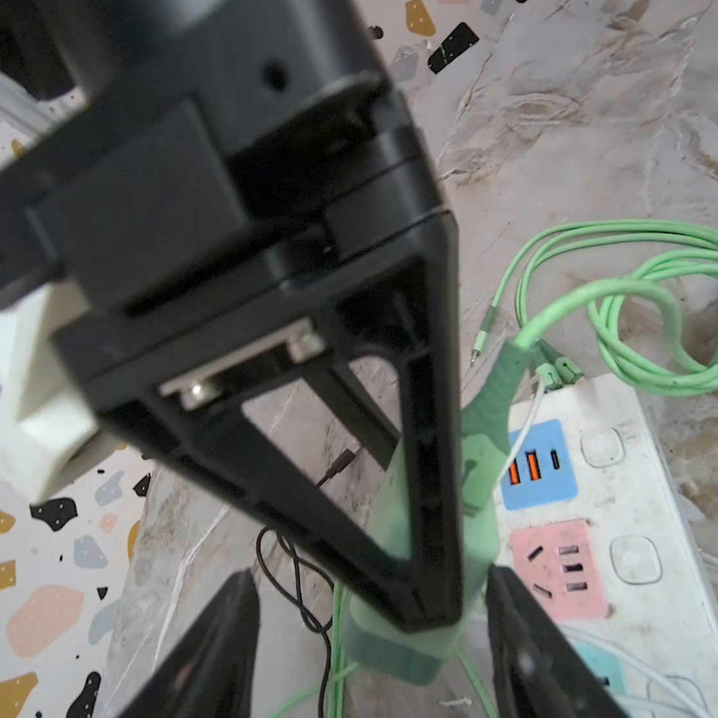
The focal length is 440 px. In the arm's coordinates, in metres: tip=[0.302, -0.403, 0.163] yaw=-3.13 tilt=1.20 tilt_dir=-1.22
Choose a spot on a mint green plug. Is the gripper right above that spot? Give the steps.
Mint green plug: at (410, 657)
Going straight down, the gripper lands at: (375, 590)
Gap right in the picture: about -0.004 m
Gap up in the picture: about -0.011 m
Picture right, in the arm's axes = (cos(yaw), sin(yaw)) = (cos(-3.13), sin(-3.13)) = (-1.000, -0.012)
Picture up, in the arm's axes = (-sin(yaw), cos(yaw)) = (0.012, -1.000)
Move = gap right * picture right + gap up * picture up = -0.004 * (-1.000, -0.012) + (-0.011) * (0.012, -1.000) = (0.004, 0.011) m
New position = tip + move = (0.302, -0.403) + (0.004, 0.011) = (0.306, -0.392) m
Distance to move = sqrt(0.004^2 + 0.011^2) = 0.012 m
Lined up (within 0.02 m)? 0.012 < 0.02, so yes
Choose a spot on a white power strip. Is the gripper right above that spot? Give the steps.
White power strip: at (631, 592)
Going straight down, the gripper lands at: (375, 590)
Gap right in the picture: about 0.023 m
Gap up in the picture: about 0.009 m
Picture right, in the arm's axes = (cos(yaw), sin(yaw)) = (cos(-3.13), sin(-3.13)) = (-1.000, -0.012)
Picture up, in the arm's axes = (-sin(yaw), cos(yaw)) = (0.012, -1.000)
Move = gap right * picture right + gap up * picture up = 0.023 * (-1.000, -0.012) + 0.009 * (0.012, -1.000) = (-0.023, -0.009) m
New position = tip + move = (0.302, -0.403) + (-0.023, -0.009) = (0.279, -0.412) m
Distance to move = sqrt((-0.023)^2 + (-0.009)^2) = 0.025 m
Lined up (within 0.02 m)? 0.025 >= 0.02, so no
